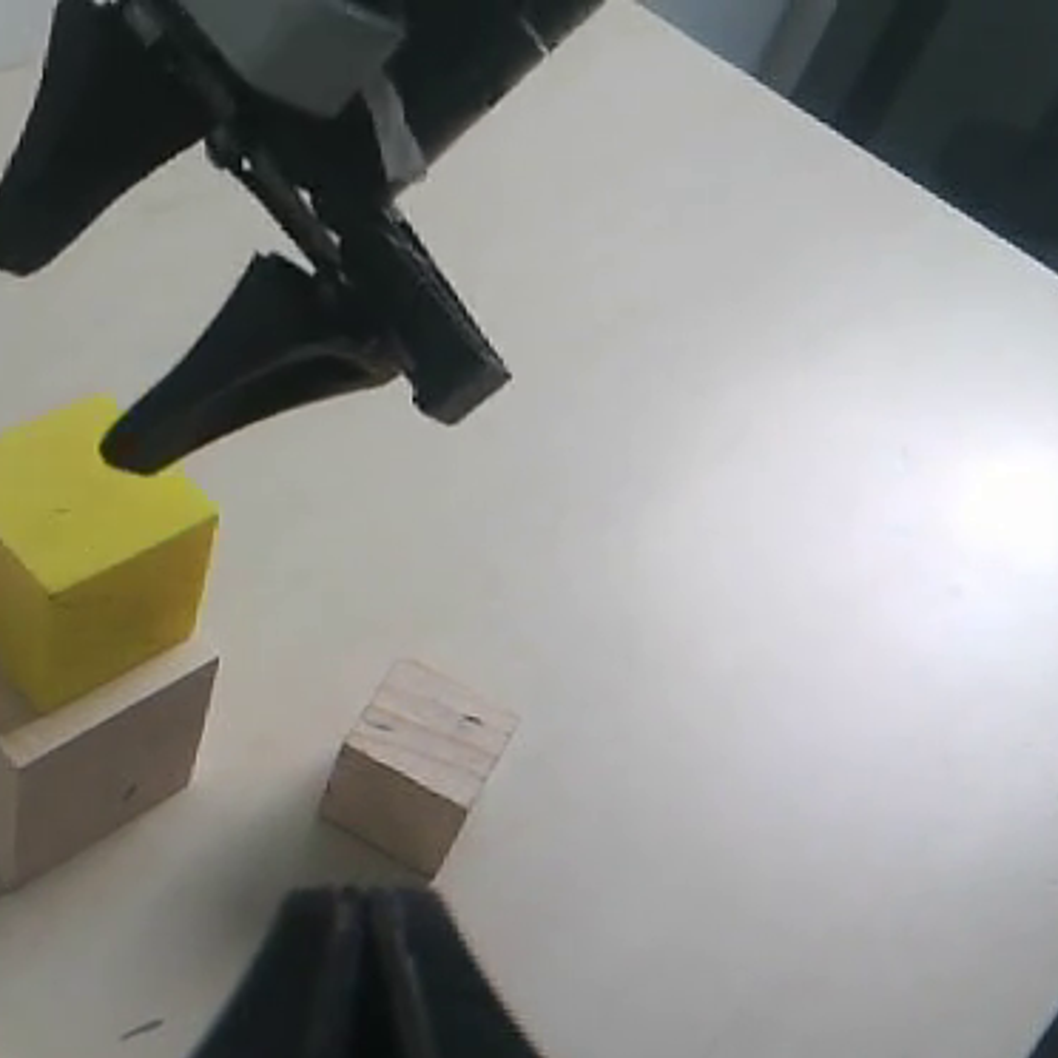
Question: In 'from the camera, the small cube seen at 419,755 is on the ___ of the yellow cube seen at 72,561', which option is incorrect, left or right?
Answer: left

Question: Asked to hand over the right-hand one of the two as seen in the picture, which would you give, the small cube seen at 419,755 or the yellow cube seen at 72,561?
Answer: the small cube

